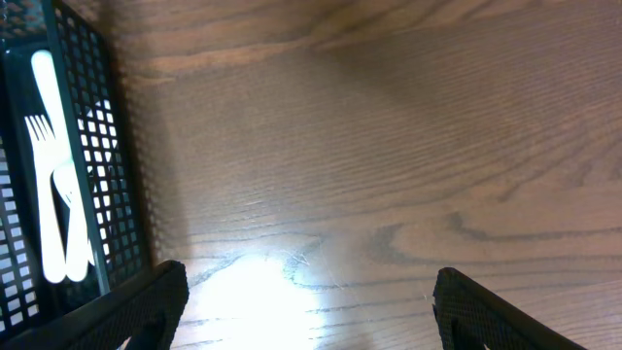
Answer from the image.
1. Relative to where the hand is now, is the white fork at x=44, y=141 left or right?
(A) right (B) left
(B) left
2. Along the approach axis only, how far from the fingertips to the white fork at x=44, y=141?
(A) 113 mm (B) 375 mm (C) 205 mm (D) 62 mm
(C) 205 mm
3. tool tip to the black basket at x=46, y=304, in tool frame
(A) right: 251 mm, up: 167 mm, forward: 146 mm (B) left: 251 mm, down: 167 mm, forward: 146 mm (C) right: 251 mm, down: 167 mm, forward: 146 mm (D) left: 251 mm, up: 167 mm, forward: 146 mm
(B) left: 251 mm, down: 167 mm, forward: 146 mm
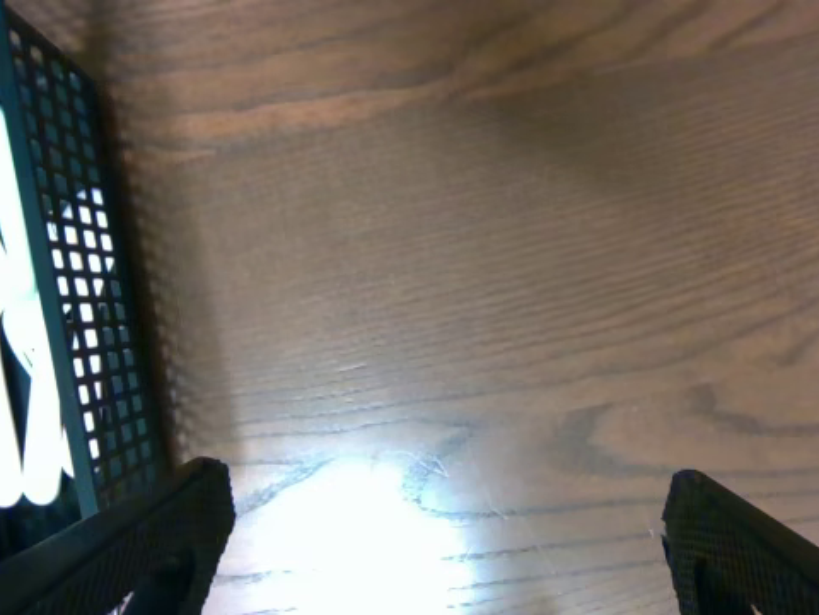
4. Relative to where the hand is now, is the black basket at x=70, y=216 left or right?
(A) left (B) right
(A) left
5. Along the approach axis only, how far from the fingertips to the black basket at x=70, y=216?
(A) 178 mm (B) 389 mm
(A) 178 mm
